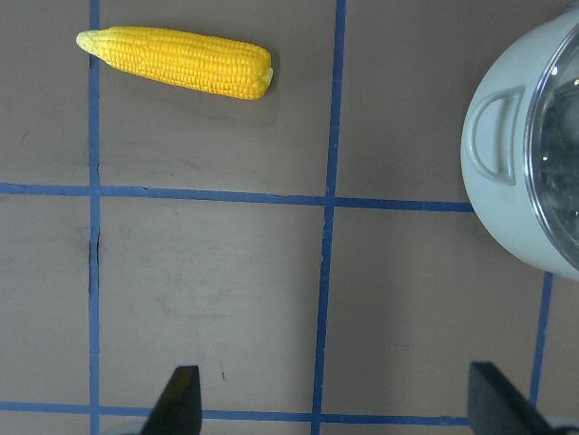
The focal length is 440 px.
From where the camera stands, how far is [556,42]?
12.36 inches

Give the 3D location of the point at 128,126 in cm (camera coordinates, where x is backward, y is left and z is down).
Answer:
(-44.3, 16.1, -9.2)

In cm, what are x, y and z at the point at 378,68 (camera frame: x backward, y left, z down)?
(-43.7, -8.9, -15.0)

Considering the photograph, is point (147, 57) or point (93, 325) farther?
point (93, 325)

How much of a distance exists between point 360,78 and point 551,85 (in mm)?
179

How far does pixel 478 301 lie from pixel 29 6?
54.4 cm

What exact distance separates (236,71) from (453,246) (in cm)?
28.0

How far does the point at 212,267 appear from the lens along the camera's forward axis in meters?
0.460

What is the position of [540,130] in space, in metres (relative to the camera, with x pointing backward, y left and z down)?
(-0.316, -0.183, -0.063)

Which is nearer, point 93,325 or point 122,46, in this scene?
point 122,46

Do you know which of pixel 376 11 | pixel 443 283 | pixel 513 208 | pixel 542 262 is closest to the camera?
pixel 513 208

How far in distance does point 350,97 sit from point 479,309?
26.3cm

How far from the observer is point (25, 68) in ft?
1.429

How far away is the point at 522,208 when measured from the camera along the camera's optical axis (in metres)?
0.334

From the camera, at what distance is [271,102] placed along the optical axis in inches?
17.38

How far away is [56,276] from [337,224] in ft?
0.973

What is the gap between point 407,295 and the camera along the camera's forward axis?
465 millimetres

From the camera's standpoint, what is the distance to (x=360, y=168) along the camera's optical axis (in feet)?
1.472

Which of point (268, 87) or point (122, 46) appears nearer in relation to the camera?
point (122, 46)

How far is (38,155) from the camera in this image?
1.461 ft

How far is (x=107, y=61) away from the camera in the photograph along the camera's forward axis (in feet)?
1.345

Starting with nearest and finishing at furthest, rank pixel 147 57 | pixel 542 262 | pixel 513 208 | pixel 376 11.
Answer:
pixel 513 208
pixel 542 262
pixel 147 57
pixel 376 11

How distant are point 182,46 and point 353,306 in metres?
0.306
